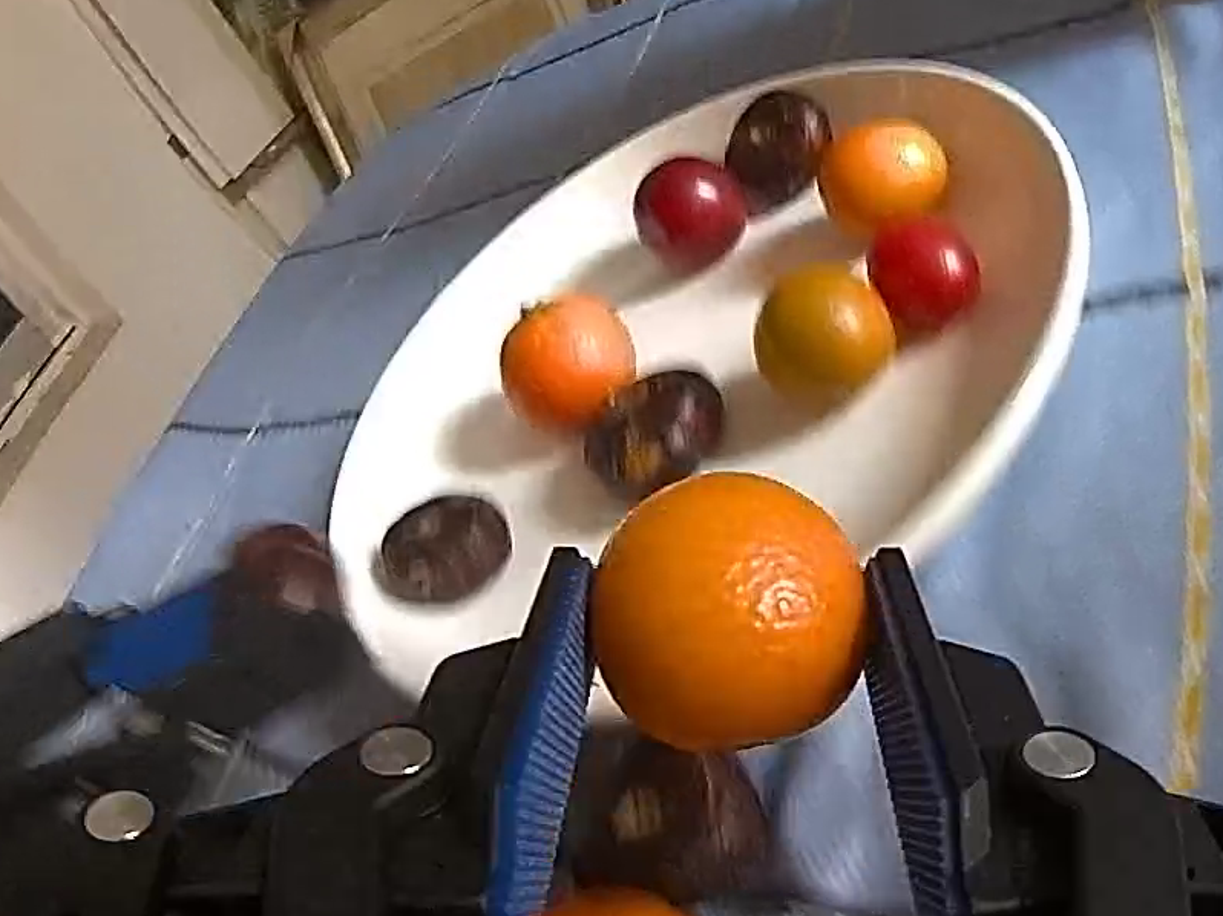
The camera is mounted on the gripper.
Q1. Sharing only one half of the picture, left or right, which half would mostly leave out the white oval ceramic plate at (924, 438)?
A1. Left

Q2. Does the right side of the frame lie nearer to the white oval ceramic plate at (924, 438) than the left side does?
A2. Yes

